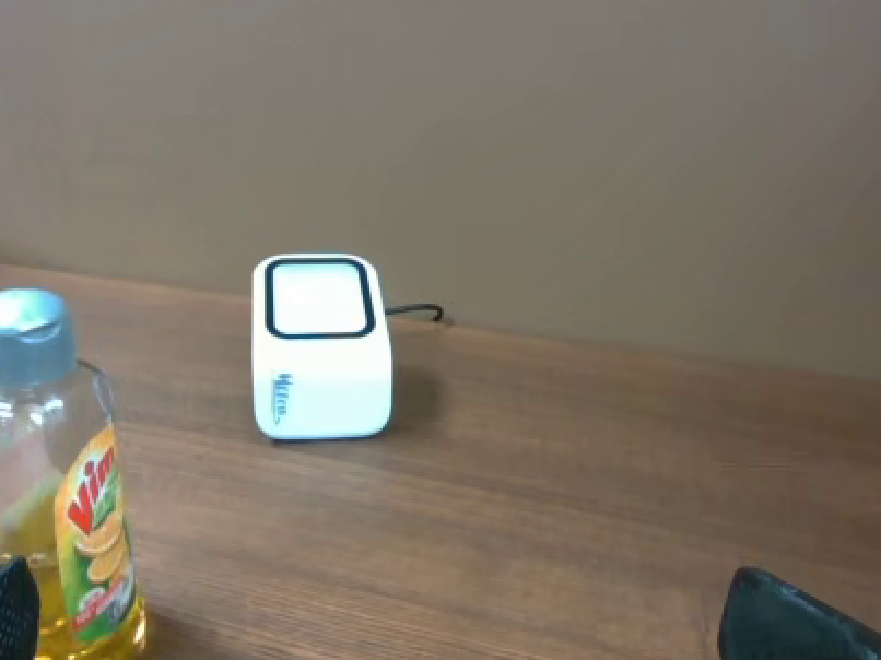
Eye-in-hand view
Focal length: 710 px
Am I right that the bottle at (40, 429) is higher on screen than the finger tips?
Yes.
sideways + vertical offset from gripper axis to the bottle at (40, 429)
Move 118 millimetres left and 58 millimetres down.
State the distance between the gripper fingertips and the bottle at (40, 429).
Estimated at 189 millimetres.
